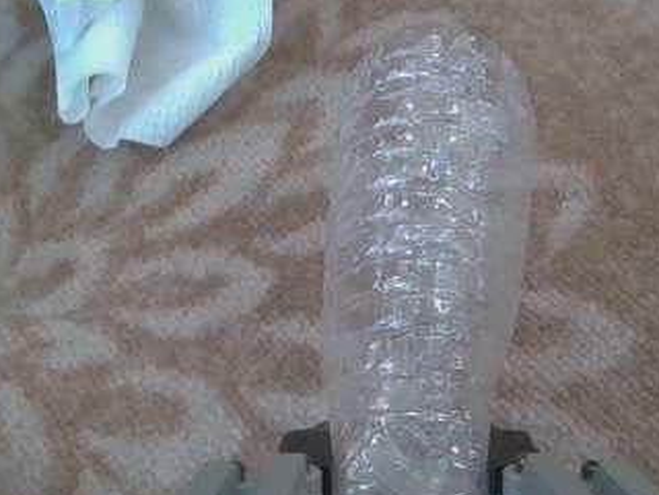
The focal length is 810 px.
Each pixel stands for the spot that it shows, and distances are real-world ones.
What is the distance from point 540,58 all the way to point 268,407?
17.9 cm

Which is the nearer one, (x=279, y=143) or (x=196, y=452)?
(x=196, y=452)

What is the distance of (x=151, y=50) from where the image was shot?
1.031 ft

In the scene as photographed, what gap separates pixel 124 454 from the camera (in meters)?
0.245

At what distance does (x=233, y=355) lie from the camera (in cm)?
26.1

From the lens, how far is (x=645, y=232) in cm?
27.3

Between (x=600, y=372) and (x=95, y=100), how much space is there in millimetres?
204

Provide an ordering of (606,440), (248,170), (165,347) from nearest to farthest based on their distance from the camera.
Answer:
1. (606,440)
2. (165,347)
3. (248,170)

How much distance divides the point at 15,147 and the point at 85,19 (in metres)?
0.057

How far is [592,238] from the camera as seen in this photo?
27.4 cm

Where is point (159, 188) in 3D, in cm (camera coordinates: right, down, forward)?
(-6.2, -2.1, 30.1)

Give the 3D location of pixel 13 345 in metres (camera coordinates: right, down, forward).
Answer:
(-0.104, 0.032, 0.269)

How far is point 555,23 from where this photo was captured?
1.098 feet

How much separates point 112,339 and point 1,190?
8.3 cm

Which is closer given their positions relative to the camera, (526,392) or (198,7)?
(526,392)

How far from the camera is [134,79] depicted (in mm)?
311

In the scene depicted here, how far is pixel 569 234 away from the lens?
0.275m

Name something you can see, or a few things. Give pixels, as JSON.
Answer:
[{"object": "crushed clear plastic bottle", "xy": [425, 248]}]
